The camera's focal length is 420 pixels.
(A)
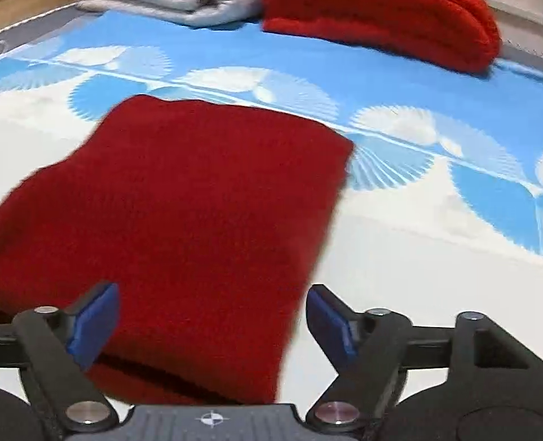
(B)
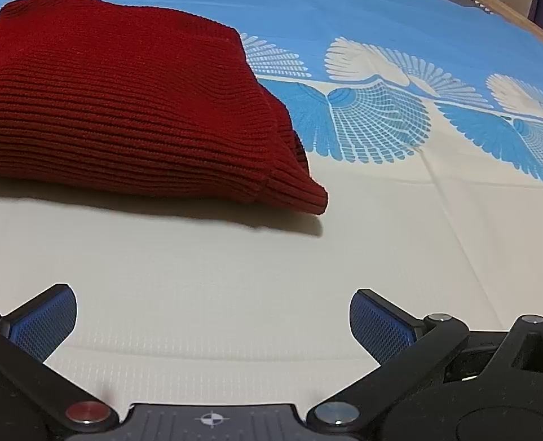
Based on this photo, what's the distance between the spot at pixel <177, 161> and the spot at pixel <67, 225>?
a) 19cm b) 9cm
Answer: b) 9cm
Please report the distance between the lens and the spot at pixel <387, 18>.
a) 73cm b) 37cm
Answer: a) 73cm
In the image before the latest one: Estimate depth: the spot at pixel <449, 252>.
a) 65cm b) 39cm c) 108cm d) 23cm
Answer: b) 39cm
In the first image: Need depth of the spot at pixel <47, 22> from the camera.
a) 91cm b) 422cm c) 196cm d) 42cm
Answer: a) 91cm
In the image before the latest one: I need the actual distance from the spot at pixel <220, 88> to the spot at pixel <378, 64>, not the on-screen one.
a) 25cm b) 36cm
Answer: b) 36cm
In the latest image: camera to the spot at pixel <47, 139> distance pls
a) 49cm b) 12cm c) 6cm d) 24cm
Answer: d) 24cm
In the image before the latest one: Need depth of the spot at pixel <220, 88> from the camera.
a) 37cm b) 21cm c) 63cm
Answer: c) 63cm
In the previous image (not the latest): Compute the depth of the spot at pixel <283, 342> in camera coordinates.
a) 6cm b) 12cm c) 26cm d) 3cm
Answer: c) 26cm
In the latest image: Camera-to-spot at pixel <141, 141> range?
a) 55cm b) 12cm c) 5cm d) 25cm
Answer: d) 25cm
